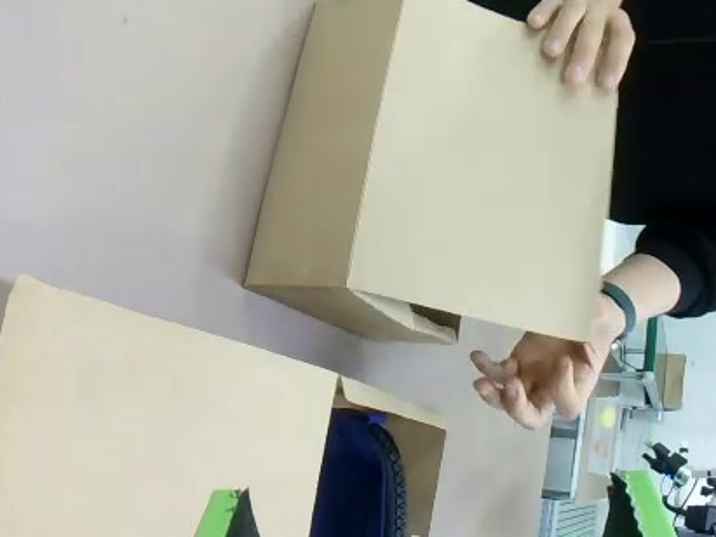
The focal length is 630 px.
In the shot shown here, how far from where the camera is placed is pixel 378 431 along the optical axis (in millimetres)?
447

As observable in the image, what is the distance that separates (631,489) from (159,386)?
227 millimetres

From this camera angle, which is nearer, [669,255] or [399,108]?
[399,108]

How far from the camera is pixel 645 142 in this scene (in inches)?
26.04

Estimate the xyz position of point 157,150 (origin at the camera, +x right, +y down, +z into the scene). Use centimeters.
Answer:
(-12.0, -7.1, 36.1)

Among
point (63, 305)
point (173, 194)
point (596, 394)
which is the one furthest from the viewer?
point (596, 394)

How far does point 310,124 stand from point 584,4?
26.6 cm

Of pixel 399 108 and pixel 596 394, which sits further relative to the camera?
pixel 596 394

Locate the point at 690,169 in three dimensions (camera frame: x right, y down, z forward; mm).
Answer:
(373, -119, 642)

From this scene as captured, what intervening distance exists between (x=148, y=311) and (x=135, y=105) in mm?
119

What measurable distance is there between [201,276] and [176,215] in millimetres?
43

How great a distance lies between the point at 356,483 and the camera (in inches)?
16.84

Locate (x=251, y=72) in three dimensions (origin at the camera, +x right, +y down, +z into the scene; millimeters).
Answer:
(-76, -138, 428)

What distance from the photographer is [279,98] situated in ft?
1.49

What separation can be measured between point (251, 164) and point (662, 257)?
476 mm

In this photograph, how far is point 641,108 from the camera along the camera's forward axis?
0.65 m

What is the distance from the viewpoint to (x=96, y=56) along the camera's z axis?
318 millimetres

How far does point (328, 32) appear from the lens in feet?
1.50

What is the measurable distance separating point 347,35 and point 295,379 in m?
0.25

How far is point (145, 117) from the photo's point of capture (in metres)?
0.35

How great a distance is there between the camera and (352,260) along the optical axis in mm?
382

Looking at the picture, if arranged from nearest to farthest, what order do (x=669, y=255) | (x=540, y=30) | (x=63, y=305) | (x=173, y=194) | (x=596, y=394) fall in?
(x=63, y=305), (x=173, y=194), (x=540, y=30), (x=669, y=255), (x=596, y=394)

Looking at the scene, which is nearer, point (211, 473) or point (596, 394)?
point (211, 473)
